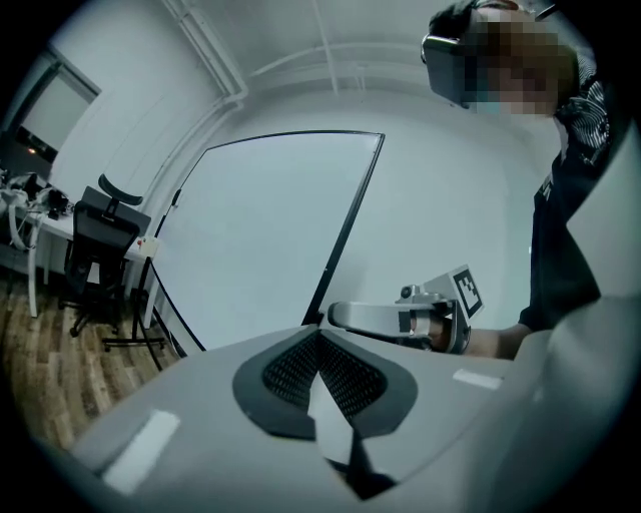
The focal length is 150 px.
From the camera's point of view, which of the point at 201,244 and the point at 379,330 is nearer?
the point at 379,330

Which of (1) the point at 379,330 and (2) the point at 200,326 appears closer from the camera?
(1) the point at 379,330

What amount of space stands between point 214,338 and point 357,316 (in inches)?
21.64

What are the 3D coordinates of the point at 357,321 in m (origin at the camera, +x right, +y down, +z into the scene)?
(0.034, 0.061, 0.131)

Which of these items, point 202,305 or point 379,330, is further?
point 202,305

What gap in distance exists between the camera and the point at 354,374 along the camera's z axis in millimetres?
67

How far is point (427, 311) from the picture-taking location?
132 millimetres

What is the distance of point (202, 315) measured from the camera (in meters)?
0.459

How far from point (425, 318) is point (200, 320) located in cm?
66.5

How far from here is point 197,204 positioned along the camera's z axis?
636mm

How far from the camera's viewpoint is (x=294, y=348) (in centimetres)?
7.9

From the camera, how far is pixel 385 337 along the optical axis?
0.414ft

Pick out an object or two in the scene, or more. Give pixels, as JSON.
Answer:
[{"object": "whiteboard", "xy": [269, 230]}]

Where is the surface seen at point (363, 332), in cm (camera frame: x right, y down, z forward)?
(4.0, 7.1, 12.8)

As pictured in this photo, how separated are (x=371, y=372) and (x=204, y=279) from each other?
2.135 ft

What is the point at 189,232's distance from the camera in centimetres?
58.9

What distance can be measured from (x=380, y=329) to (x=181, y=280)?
2.513ft

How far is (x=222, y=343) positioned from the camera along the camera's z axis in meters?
0.418
